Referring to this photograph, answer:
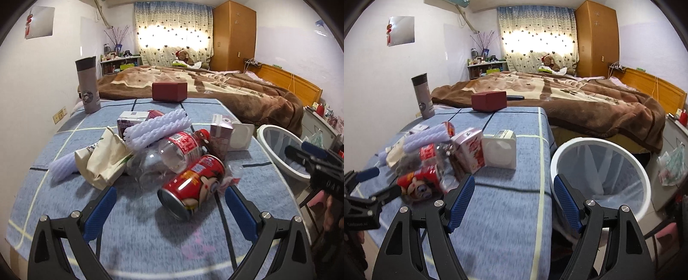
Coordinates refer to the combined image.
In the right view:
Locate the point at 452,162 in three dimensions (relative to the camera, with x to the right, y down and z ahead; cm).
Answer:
(-10.7, 3.5, 21.8)

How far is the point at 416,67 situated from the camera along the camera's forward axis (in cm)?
103.0

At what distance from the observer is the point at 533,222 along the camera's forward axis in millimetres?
154

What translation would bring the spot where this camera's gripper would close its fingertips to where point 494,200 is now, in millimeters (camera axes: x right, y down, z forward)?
(-28, 51, 58)

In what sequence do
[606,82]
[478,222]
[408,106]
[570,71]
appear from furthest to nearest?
[570,71] > [606,82] > [408,106] > [478,222]

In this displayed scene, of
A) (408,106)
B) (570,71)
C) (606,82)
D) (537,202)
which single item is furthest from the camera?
(570,71)

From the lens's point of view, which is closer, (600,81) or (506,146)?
(506,146)

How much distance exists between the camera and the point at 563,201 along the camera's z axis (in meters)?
0.088

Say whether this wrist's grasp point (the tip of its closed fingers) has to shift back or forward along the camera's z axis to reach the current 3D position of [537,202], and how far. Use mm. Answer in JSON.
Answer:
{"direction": "forward", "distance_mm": 52}

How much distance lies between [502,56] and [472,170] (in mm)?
2734

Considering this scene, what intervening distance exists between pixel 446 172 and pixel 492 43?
9.400 ft

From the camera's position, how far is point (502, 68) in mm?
2169

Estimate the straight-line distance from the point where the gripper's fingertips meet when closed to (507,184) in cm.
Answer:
9.1

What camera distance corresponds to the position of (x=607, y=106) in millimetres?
606

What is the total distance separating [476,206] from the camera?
7.07 inches

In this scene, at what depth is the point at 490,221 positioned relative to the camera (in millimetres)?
159

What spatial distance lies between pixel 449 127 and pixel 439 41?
1.891 m

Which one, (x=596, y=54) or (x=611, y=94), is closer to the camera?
(x=611, y=94)

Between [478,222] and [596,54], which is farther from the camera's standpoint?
[596,54]

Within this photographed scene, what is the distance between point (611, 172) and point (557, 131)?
0.390 meters

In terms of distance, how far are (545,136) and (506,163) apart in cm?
14.2

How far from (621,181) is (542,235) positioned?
0.908 ft

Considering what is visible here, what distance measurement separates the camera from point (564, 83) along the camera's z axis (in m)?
1.128

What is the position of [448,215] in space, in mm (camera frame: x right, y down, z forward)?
(-39, 44, 65)

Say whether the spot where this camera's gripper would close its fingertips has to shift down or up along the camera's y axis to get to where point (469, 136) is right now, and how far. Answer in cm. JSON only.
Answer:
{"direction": "up", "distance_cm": 4.6}

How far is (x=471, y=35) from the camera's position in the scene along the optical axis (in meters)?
1.944

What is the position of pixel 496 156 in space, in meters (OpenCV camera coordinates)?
(-0.029, 0.024, 0.236)
